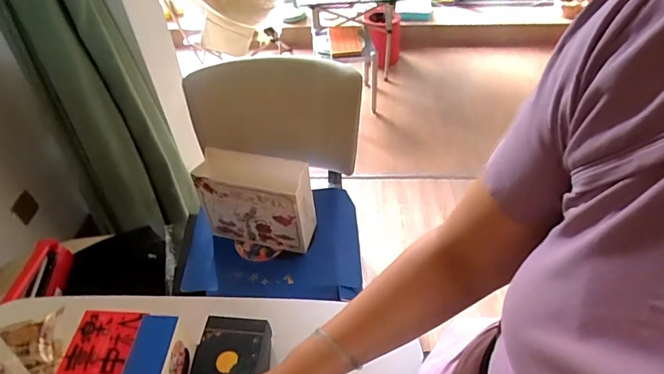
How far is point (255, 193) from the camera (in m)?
1.057
